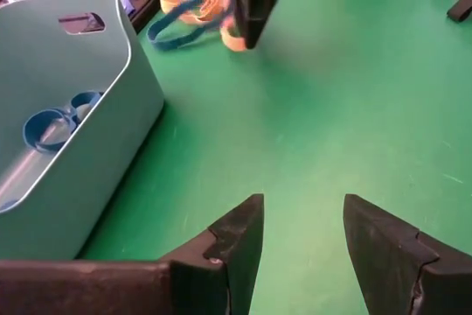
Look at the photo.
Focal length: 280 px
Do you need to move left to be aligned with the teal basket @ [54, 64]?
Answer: yes
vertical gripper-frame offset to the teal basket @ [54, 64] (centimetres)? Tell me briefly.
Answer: Approximately 4.9 cm up.
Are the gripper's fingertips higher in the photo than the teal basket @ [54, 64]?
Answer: No.
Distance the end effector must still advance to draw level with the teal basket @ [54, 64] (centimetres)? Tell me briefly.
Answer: I'd say 26.1 cm.
